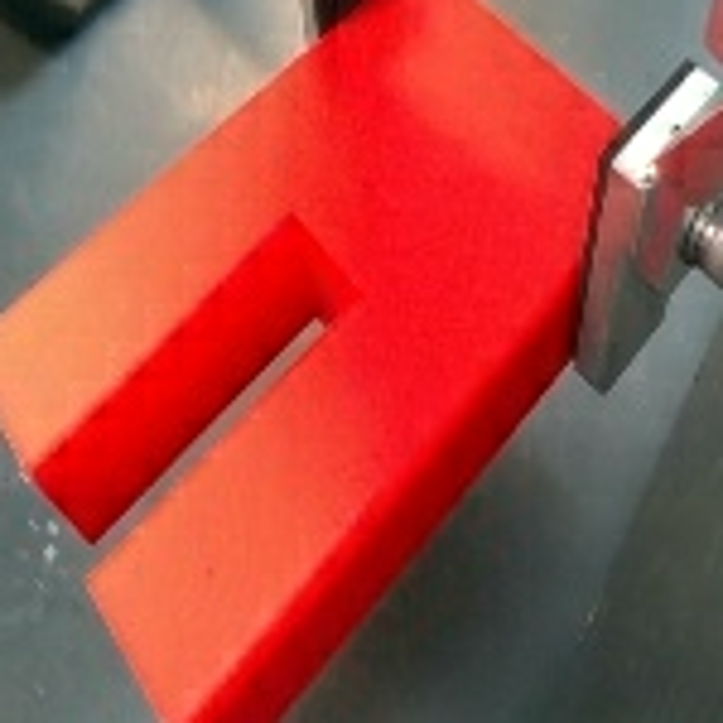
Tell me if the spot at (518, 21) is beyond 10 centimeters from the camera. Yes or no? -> Yes
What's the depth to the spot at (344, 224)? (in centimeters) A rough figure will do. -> The spot at (344, 224) sits about 14 centimeters away.
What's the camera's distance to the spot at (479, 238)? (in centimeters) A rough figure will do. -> It's 13 centimeters away.
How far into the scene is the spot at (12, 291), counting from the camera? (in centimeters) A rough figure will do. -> Roughly 21 centimeters.
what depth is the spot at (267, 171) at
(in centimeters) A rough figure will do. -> Maybe 14 centimeters.
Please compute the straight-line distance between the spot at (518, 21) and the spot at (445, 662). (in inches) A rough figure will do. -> It's about 6 inches.
